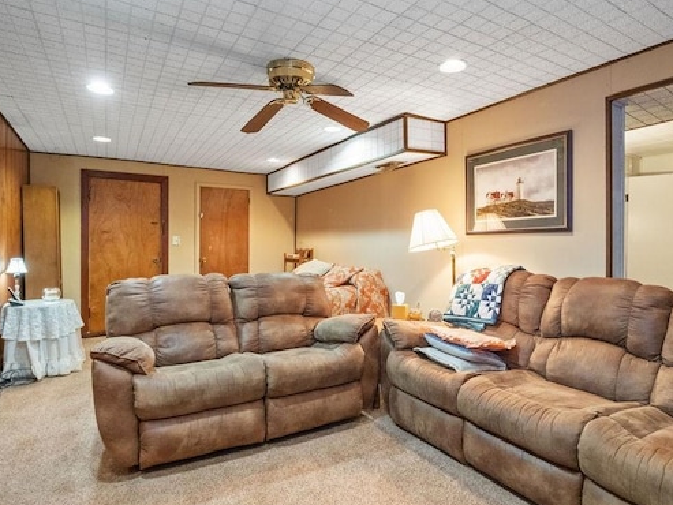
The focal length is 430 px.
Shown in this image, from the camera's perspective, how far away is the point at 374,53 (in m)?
2.56

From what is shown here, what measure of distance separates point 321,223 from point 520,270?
3.81 metres

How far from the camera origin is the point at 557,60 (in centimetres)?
260

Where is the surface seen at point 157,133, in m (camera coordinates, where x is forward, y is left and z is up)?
(4.51, 1.82, 1.22)

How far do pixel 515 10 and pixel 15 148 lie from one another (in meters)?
5.01

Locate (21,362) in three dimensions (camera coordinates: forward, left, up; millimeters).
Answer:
(3992, 2777, -970)

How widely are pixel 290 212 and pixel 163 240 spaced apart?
2002 millimetres

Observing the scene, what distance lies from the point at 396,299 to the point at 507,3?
2.78 metres

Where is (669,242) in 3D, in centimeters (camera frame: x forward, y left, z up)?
(403, -327, 10)

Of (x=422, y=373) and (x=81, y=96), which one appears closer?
(x=422, y=373)

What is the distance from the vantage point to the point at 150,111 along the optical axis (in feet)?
12.4

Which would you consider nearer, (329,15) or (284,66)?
(329,15)

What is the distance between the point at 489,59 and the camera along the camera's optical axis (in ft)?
8.51

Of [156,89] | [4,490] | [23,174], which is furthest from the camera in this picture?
[23,174]

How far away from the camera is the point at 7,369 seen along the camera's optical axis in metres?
3.88

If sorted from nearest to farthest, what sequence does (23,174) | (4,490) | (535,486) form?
(535,486) → (4,490) → (23,174)

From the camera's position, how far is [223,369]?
2.48 m

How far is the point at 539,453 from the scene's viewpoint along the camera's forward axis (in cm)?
180

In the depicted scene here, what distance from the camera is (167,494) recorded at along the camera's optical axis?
2.11 metres

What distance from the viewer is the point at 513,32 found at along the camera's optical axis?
226cm

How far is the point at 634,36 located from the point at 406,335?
2.18m

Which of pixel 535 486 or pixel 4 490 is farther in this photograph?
pixel 4 490

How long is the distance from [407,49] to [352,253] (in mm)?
3196
